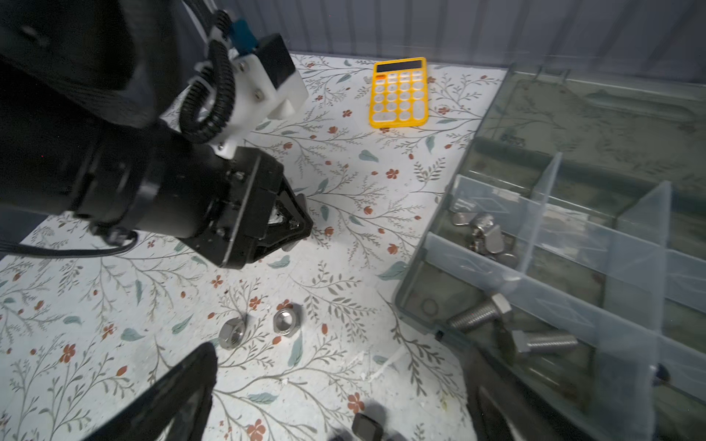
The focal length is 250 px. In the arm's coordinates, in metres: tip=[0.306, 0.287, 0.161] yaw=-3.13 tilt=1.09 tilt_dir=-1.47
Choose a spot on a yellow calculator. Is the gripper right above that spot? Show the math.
Yellow calculator: pixel (399, 93)
Where the gripper would land: (368, 381)
Offset right in the image ≈ 0.078 m
Offset up in the image ≈ 0.351 m
Image right, in the arm's axes = (cos(yaw), sin(yaw)) = (cos(-3.13), sin(-3.13)) = (-1.000, -0.012)
Image up, in the arm's axes = (-sin(yaw), cos(yaw)) = (0.012, -1.000)
Move = offset right × image right + offset up × image up = 0.078 × (-1.000, -0.012) + 0.351 × (0.012, -1.000) = (-0.074, -0.352) m
New position = tip + move = (0.306, 0.287) + (-0.074, -0.352) = (0.232, -0.065) m
Distance to move = √((-0.074)² + (-0.352)²) = 0.360 m
Lined up (within 0.02 m)? 0.360 ≥ 0.02, so no
